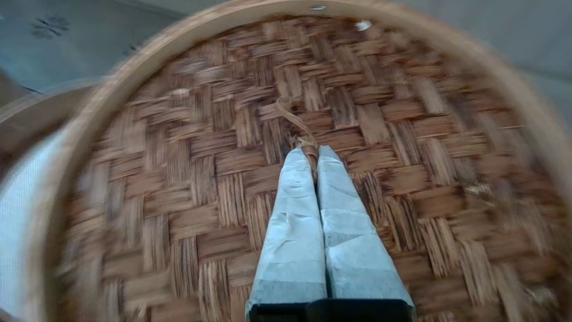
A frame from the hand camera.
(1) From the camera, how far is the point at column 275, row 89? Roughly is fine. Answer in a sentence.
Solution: The range from the camera to the point at column 275, row 89 is 20 cm.
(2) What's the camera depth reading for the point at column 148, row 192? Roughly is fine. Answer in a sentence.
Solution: The scene depth at the point at column 148, row 192 is 17 cm.
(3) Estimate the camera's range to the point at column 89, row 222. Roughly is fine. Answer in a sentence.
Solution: As far as I can tell, the point at column 89, row 222 is 17 cm from the camera.
